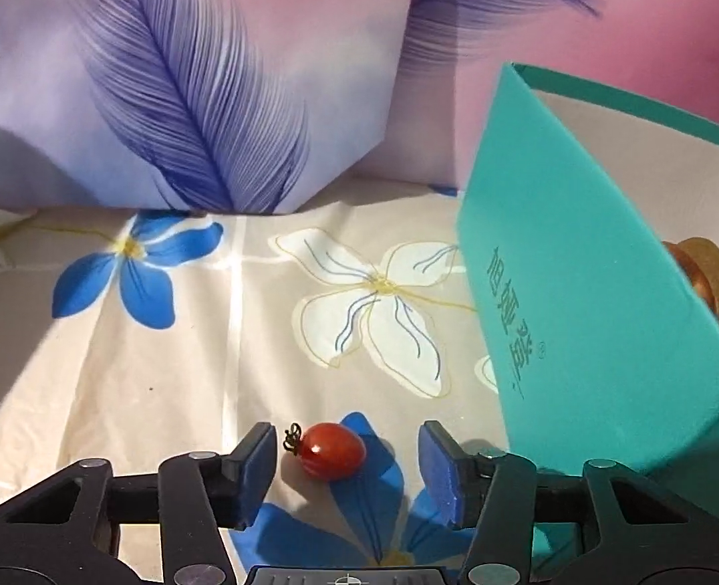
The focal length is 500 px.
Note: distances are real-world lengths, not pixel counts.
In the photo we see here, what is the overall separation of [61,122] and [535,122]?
234mm

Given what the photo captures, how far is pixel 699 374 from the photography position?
0.281ft

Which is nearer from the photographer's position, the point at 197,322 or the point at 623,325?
the point at 623,325

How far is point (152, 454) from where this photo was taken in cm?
16.1

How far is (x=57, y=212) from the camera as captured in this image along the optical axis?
25.7 centimetres

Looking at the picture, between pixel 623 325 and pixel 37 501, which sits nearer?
pixel 37 501

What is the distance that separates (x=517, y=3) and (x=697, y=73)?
0.489ft

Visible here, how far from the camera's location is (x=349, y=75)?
0.253 m

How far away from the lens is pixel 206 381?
0.190 meters

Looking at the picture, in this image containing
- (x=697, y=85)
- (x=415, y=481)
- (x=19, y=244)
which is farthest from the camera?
(x=697, y=85)

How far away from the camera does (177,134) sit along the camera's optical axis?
24.5cm

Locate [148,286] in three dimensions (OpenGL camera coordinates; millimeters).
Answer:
(-101, 3, -225)

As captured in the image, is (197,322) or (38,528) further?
(197,322)

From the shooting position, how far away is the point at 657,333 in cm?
10.2

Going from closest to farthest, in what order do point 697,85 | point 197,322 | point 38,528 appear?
point 38,528 → point 197,322 → point 697,85

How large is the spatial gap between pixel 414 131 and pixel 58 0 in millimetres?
225

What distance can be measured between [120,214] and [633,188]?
1.002 ft

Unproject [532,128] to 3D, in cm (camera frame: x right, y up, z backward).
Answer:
(6.8, 6.4, -18.1)

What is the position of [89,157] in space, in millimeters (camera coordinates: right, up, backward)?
(-147, 75, -238)

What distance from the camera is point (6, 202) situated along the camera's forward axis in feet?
0.774

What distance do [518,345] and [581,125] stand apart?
0.463 feet

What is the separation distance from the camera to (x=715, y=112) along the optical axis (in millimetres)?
293

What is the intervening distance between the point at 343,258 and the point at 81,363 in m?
0.138
